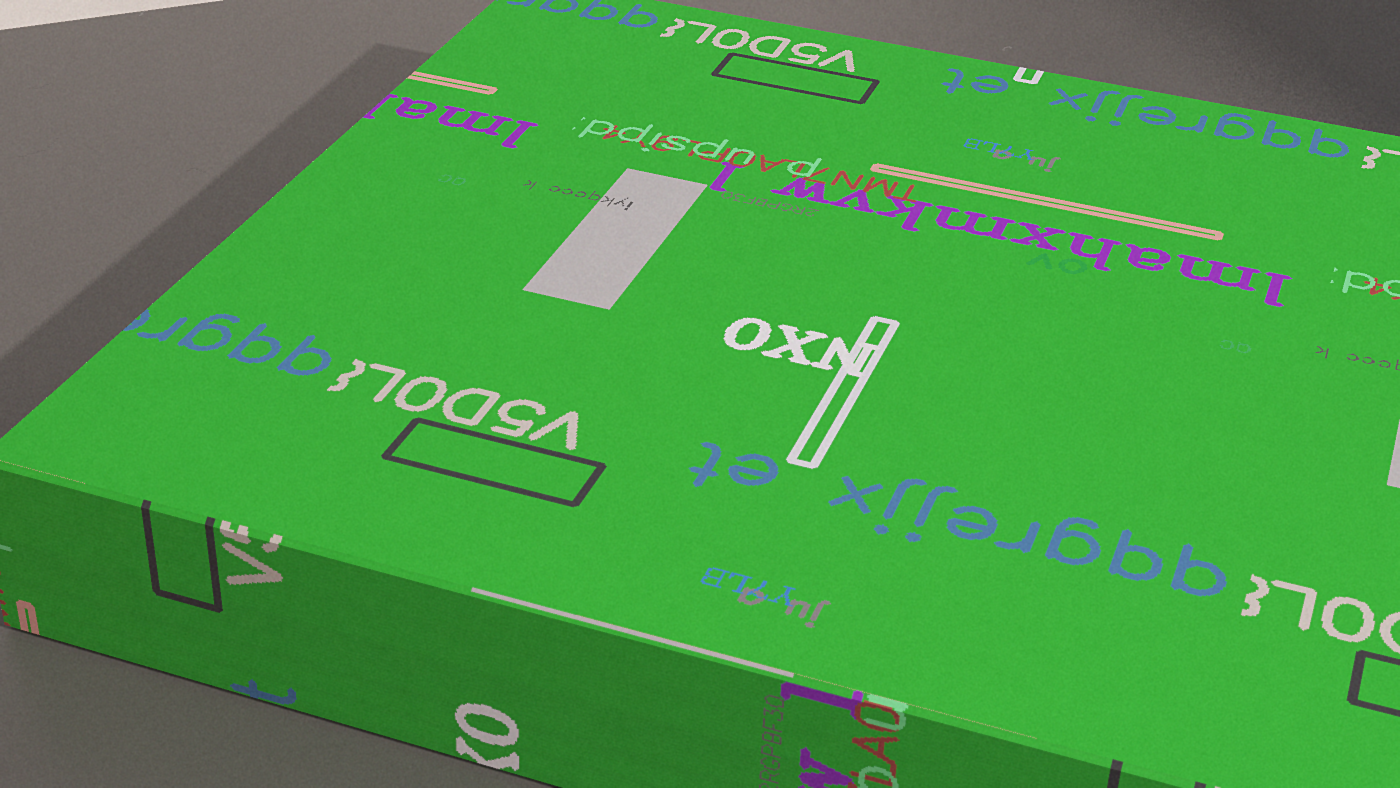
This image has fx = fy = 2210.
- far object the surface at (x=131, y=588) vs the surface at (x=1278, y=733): The surface at (x=131, y=588)
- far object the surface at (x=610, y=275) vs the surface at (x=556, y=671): The surface at (x=610, y=275)
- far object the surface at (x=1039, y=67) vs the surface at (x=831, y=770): The surface at (x=1039, y=67)
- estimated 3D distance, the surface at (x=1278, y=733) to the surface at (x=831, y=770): 5.4 cm
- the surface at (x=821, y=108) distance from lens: 39.6 cm
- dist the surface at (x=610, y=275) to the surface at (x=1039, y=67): 17.1 cm
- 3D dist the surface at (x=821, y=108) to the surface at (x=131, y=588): 15.7 cm
